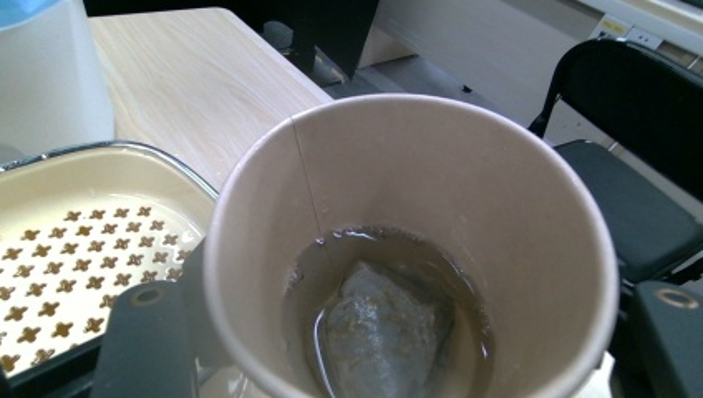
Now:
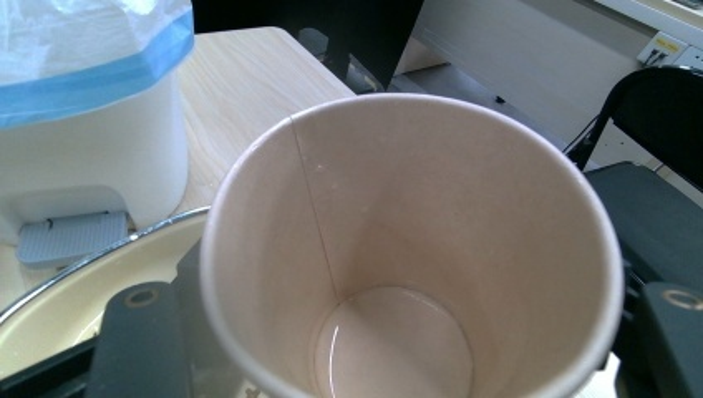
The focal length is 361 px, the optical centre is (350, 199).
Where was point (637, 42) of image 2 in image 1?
[587, 25]
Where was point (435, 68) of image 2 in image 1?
[402, 60]
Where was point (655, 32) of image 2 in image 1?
[602, 15]
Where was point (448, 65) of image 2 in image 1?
[416, 57]
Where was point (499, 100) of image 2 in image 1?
[467, 89]
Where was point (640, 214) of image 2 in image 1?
[593, 188]
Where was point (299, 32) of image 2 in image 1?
[263, 25]
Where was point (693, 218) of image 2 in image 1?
[642, 190]
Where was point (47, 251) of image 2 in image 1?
out of view
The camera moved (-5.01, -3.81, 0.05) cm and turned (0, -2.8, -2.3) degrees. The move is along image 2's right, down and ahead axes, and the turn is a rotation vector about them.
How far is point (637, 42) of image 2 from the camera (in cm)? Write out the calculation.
Same point in image 1: (587, 25)
Lens distortion: small
Corrected for the turn = (587, 25) rotated by (0, 2.8, 2.3) degrees = (620, 29)
Shift in x = 620 − 637 = -17 px
Pixels from centre = 620 − 350 = 270 px
Depth = (focal length × move right − pixels from centre × move ahead) / shift = (361 × (-5.01) − 270 × 0.05) / (-17) = (-1808.61 − 13.5) / (-17) = -1822.11 / (-17) = 107.2 cm
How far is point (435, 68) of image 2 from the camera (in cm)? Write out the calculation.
Same point in image 1: (402, 60)
Lens distortion: small
Corrected for the turn = (402, 60) rotated by (0, 2.8, 2.3) degrees = (426, 61)
Shift in x = 426 − 435 = -9 px, too small to triangulate
Estimated depth ≈ 204.7 cm
